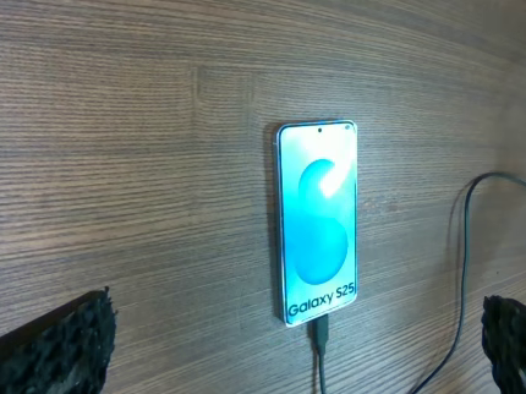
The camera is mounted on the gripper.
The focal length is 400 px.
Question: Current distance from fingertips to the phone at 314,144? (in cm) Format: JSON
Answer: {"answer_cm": 18.9}

